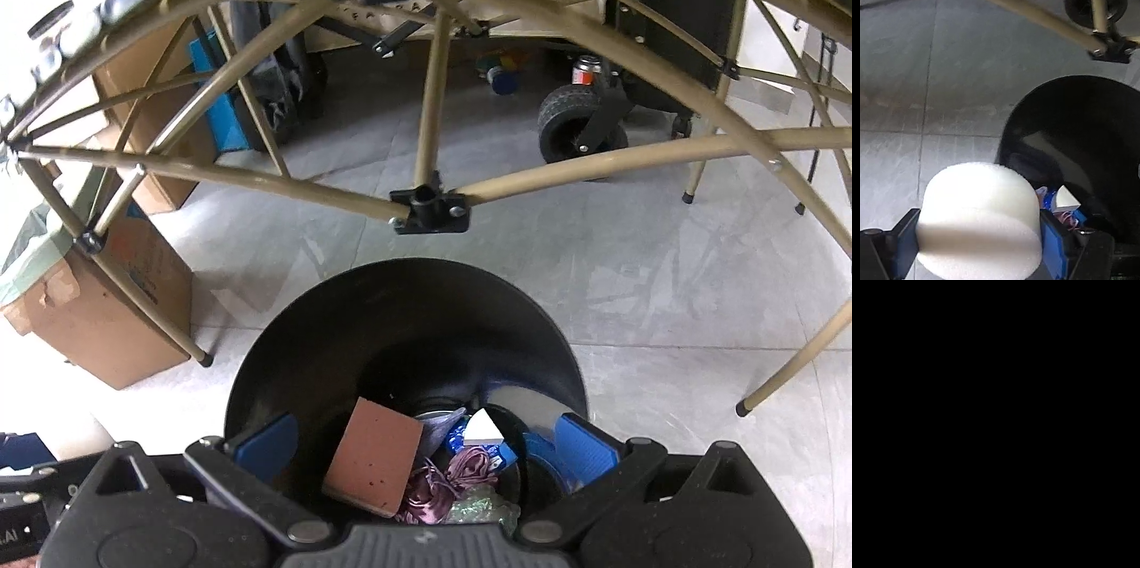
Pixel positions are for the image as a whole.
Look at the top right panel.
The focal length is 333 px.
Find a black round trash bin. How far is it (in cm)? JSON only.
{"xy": [1108, 122], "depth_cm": 38.3}
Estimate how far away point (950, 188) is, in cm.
13.1
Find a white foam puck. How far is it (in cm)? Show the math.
Pixel: (981, 225)
Edge pixels: (917, 225), (1039, 225)
Span in the image = 1039 − 917 = 122 px
True span ≈ 4.9 cm
Distance = focal length × true span / span in the image = 333 × 4.9 / 122 = 13.4 cm
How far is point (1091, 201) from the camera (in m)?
0.486
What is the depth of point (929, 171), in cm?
55.8
